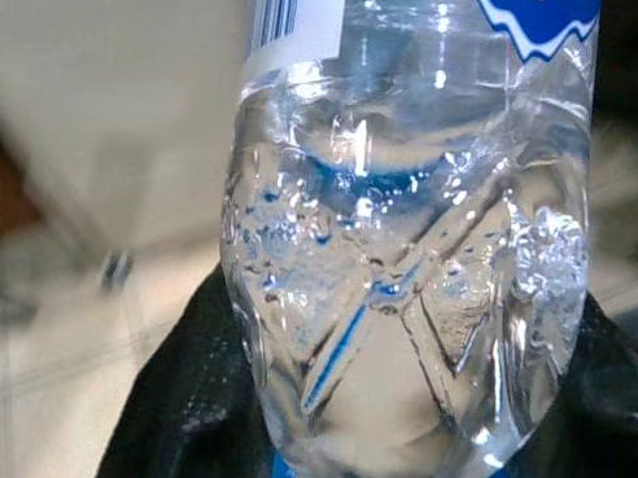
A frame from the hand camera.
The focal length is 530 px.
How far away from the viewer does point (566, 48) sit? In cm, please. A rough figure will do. 6 cm
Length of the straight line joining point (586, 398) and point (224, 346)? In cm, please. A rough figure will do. 4 cm
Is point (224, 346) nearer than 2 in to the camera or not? nope
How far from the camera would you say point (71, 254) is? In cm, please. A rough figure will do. 89 cm
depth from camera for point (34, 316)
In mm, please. 856 mm
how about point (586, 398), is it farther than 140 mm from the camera nope
